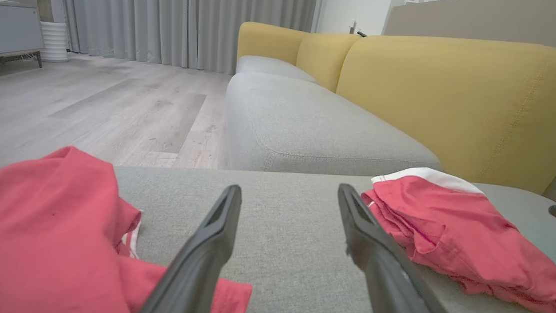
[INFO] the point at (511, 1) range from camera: 0.862m
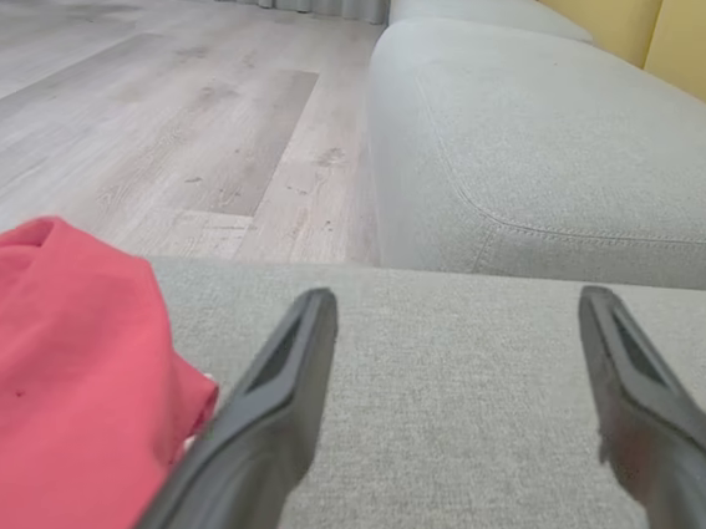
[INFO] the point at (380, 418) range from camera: 0.232m
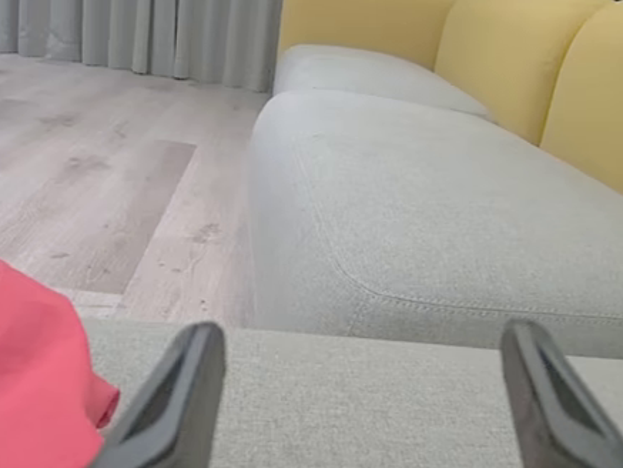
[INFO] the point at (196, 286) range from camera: 1.348m
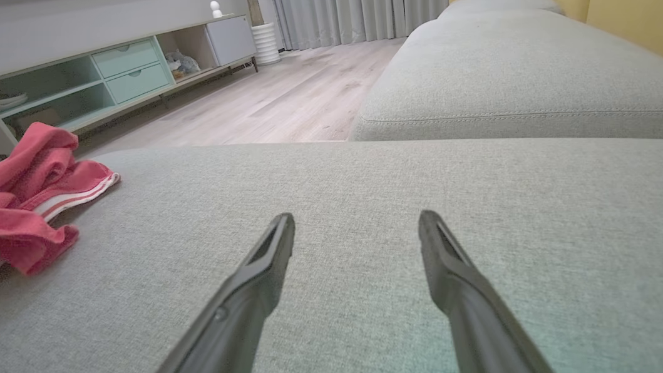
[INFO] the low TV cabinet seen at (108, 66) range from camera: 1.839m
